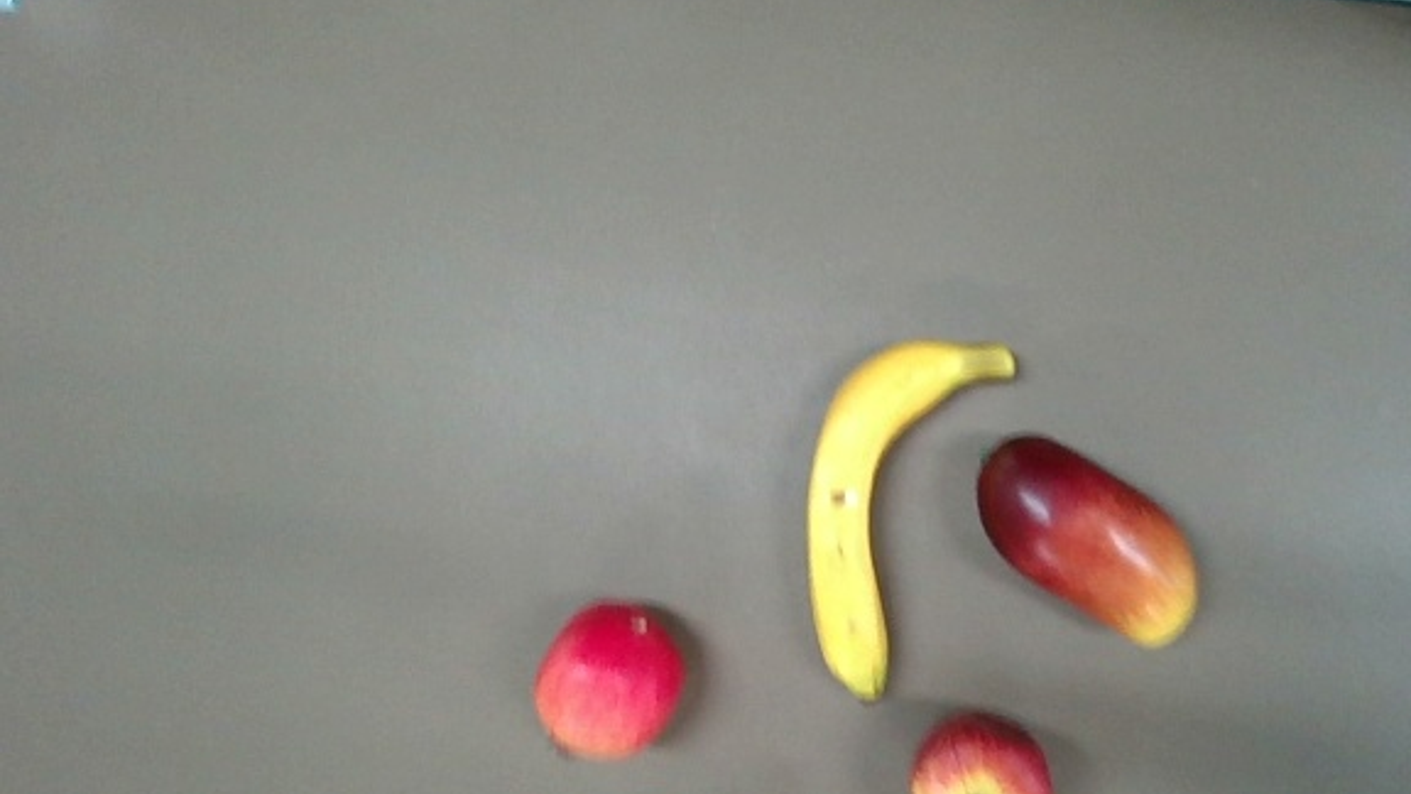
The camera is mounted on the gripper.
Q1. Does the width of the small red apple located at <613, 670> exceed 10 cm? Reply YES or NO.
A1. NO

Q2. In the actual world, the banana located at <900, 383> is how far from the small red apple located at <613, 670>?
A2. around 20.2 cm

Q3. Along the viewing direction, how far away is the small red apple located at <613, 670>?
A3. around 47.5 cm

